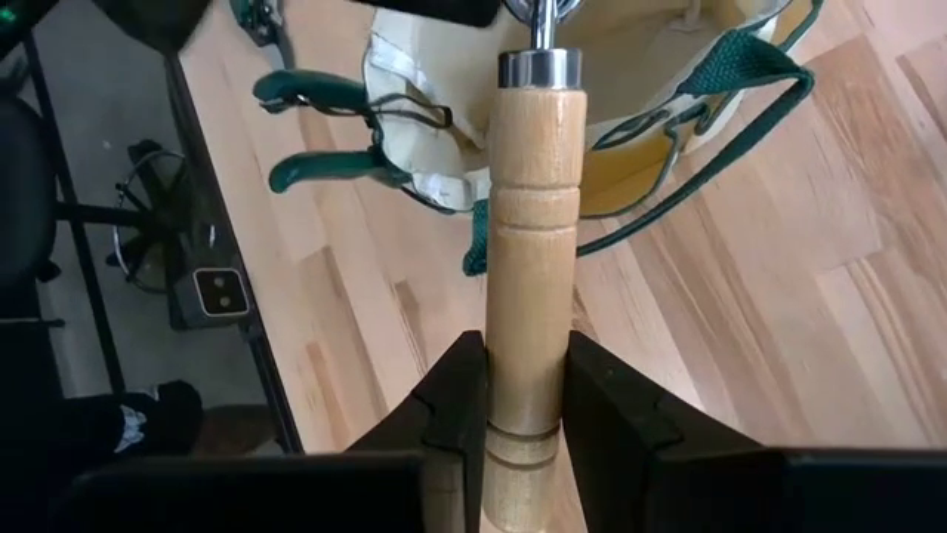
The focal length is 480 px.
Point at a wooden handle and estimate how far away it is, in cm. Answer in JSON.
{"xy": [537, 125], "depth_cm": 8.0}
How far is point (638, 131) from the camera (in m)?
0.20
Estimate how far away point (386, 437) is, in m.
0.06
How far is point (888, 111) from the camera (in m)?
0.27
